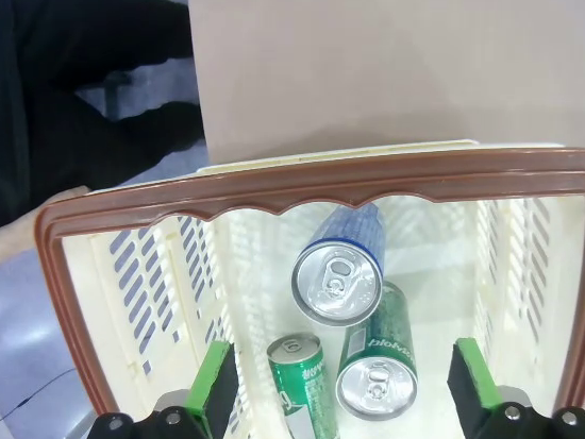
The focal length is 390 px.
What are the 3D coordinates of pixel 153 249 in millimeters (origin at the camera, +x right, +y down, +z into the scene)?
(-95, 20, 252)

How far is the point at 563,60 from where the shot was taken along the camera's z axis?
258mm

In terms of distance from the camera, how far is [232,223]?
1.163 feet

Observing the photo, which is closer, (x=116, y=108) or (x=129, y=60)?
(x=129, y=60)

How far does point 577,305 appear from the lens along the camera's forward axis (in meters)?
0.12

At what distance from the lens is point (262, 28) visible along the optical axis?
31.0cm

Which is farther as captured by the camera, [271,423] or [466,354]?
[271,423]

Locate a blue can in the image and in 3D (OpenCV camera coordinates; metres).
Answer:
(339, 267), at (0.025, 0.026, 0.206)

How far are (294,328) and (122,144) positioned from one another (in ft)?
1.67

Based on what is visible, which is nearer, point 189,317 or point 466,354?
point 466,354

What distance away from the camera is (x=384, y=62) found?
29.6 cm

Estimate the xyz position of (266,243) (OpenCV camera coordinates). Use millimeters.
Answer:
(-24, 22, 353)

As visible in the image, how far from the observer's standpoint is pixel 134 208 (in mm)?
143

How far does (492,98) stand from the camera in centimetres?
28.2

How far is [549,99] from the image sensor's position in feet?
0.89

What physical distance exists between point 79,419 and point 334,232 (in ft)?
7.38

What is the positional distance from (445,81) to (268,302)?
0.26m

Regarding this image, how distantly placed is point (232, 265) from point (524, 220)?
0.26 metres
